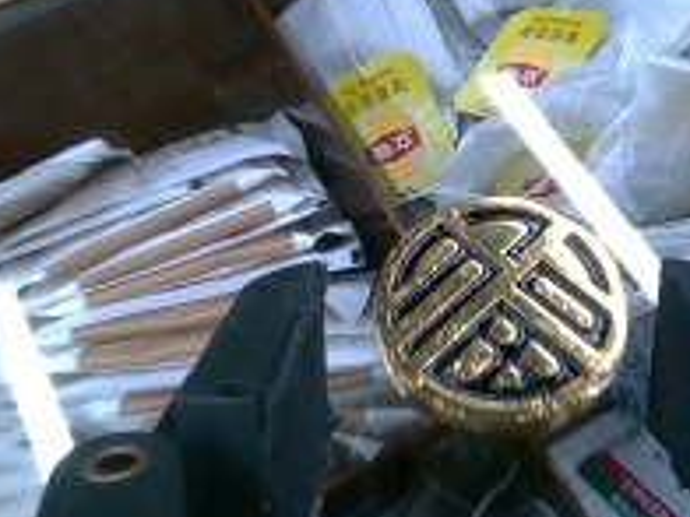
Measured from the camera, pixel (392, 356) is 9.2 centimetres away.
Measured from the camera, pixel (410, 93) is 17.4 centimetres away.
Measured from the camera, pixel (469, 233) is 9.8 centimetres away.
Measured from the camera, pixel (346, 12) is 18.6 centimetres away.
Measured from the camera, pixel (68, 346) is 15.0 centimetres away.
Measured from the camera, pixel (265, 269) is 15.4 centimetres away.
